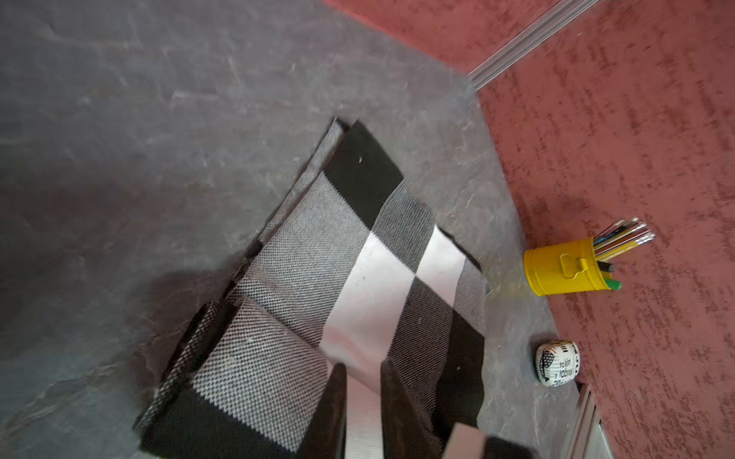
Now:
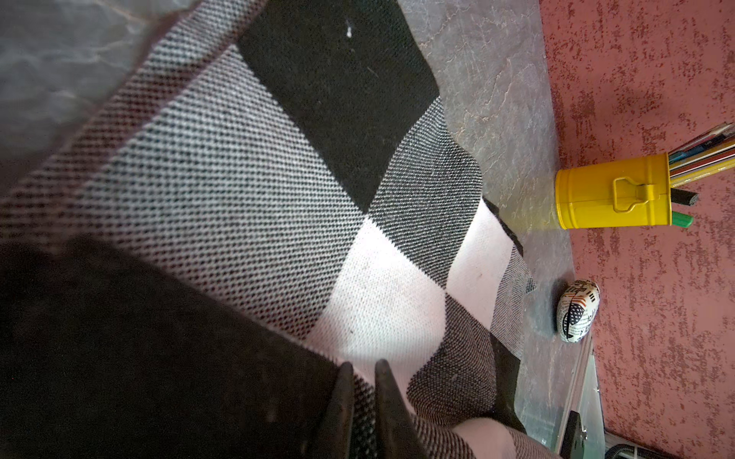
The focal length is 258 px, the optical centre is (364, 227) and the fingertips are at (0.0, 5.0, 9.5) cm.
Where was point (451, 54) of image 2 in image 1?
[427, 184]
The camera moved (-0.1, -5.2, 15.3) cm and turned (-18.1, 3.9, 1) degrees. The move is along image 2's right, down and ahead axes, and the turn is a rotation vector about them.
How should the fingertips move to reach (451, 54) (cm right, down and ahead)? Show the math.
Match in image 1: (427, 184)
Lens distortion: small, but non-square pixels can throw off triangulation
Depth by eye ≈ 20.2 cm
Right of the camera ≈ 6.8 cm
Down from the camera ≈ -12.8 cm
From the fingertips = (right, down, depth) − fingertips = (6.8, -12.8, 20.2) − (0.0, 5.0, 9.5) = (6.8, -17.8, 10.7) cm
Is that point where the fingertips would close? no
